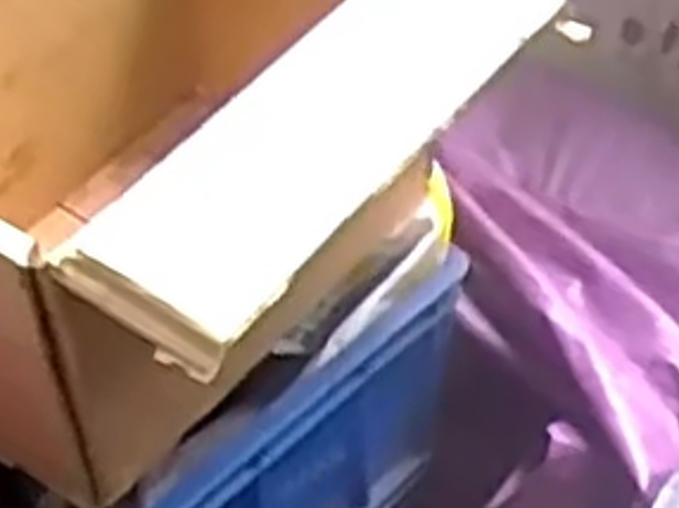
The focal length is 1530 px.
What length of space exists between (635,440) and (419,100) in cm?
23.6

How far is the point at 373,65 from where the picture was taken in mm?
738

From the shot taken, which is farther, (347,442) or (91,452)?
(347,442)

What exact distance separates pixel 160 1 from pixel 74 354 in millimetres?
304

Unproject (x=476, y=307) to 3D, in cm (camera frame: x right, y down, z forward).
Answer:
(8.4, 3.3, 95.3)

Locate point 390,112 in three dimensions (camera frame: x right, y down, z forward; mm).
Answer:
(24, -66, 723)

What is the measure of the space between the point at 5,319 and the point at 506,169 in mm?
427

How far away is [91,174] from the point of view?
3.177 feet

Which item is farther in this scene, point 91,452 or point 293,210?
point 91,452

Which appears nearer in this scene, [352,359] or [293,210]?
[293,210]

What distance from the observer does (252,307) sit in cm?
65.6

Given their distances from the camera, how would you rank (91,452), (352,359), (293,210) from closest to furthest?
(293,210) < (91,452) < (352,359)

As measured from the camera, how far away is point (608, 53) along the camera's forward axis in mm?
1190

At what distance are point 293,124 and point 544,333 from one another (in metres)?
0.250

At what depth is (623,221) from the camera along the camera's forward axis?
3.298 ft

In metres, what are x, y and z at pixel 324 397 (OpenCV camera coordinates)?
(-0.009, 0.083, 0.881)

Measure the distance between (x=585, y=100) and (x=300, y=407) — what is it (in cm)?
40.7

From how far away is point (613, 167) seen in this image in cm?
109.3

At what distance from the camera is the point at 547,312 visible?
0.890 m

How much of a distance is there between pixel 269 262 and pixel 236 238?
18 millimetres

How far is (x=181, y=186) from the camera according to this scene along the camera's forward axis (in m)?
0.697

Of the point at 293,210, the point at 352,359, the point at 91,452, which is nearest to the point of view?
the point at 293,210

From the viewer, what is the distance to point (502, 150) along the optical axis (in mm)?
1066
